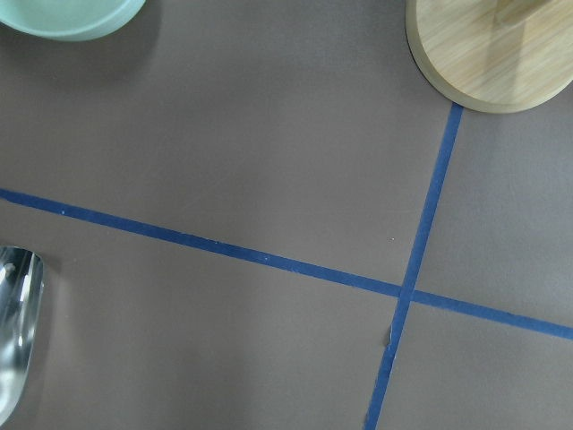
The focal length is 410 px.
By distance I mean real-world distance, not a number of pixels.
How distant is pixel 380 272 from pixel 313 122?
0.134 metres

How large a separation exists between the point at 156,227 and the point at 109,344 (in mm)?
106

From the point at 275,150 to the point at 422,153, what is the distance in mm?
119

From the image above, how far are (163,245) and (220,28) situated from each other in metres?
0.182

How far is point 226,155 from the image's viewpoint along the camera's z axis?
336 mm

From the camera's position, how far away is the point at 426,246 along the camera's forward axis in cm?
33.9

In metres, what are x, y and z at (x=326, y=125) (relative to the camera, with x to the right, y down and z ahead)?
(0.031, -0.071, 0.334)

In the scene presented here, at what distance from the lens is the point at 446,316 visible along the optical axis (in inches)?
13.43

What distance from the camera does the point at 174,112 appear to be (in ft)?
1.098

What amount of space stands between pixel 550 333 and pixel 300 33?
0.320 meters

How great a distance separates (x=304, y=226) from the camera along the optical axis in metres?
0.338

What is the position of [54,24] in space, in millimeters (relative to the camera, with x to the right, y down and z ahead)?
(-180, -146, 318)

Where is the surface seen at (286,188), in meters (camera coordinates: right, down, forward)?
(-0.001, -0.020, 0.337)

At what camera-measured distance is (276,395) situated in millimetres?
345

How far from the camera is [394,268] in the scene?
13.36 inches

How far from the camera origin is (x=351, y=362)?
0.343 m

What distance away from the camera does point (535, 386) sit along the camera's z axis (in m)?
0.344

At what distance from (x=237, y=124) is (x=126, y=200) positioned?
10.9 cm
